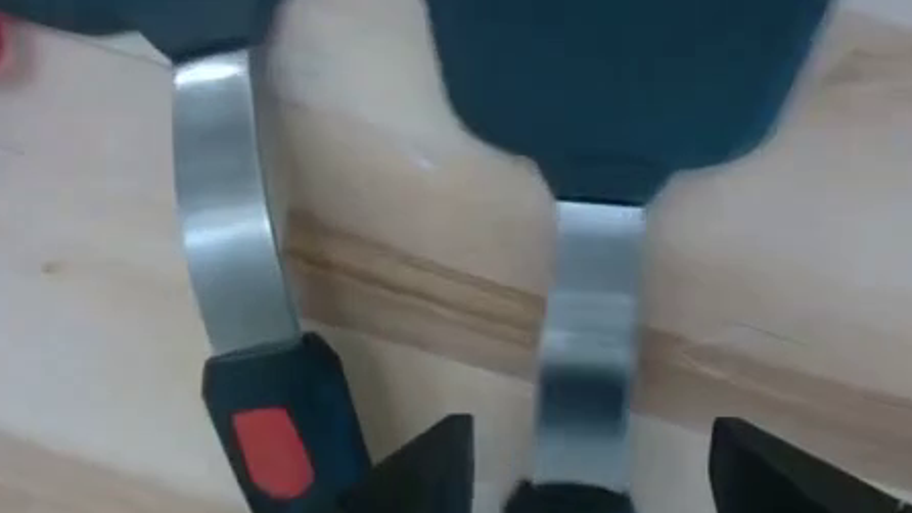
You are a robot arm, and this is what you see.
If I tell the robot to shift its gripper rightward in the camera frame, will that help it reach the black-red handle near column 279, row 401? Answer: no
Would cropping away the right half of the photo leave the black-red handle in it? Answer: yes
